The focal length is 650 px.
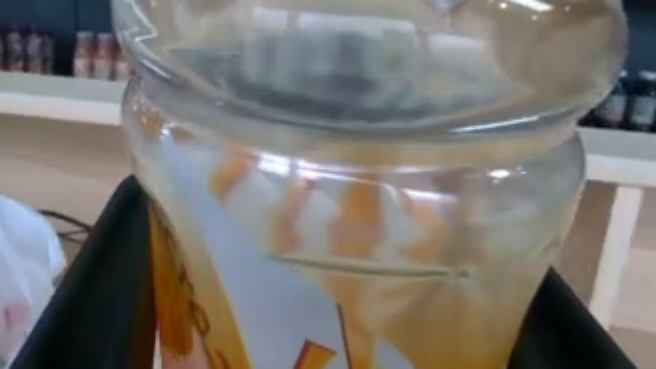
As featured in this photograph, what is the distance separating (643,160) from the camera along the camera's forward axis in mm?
484

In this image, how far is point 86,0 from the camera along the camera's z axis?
185.6cm

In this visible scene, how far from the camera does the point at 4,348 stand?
0.365 m

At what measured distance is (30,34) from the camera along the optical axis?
1865 mm

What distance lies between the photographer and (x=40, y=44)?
187.7cm

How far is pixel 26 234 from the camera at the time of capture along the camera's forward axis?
412mm

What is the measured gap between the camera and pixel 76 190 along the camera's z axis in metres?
0.642

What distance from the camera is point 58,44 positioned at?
74.41 inches

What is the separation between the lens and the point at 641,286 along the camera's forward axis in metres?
0.573

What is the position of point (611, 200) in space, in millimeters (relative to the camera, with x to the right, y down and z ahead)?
(201, 12, 496)
